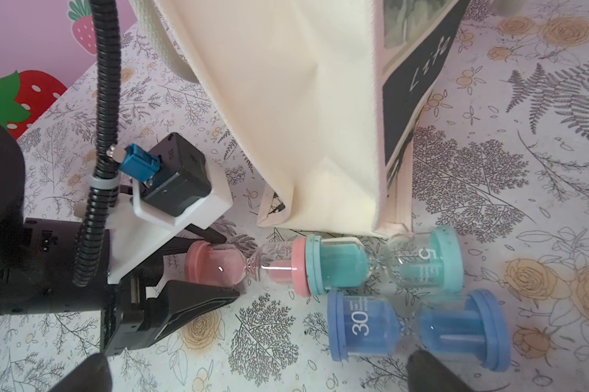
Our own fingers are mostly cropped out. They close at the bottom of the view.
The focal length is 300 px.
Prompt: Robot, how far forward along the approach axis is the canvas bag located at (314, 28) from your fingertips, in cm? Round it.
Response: About 10 centimeters along the axis.

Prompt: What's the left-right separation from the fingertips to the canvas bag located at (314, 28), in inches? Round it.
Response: Just about 1 inch to the right.

